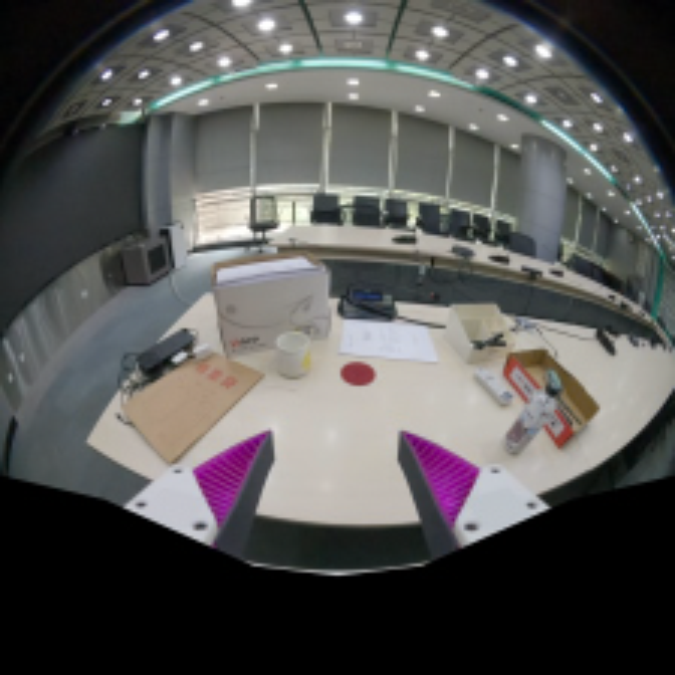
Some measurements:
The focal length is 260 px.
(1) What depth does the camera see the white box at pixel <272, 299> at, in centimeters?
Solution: 67.0 centimeters
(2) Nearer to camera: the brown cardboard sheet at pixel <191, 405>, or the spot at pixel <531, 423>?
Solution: the spot at pixel <531, 423>
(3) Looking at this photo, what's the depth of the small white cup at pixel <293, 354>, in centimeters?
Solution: 61.9 centimeters
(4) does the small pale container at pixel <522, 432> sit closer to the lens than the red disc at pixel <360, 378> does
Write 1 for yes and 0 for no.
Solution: 1
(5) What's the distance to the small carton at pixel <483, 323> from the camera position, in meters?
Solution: 0.792 meters
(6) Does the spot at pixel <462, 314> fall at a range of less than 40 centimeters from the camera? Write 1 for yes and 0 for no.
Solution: 0
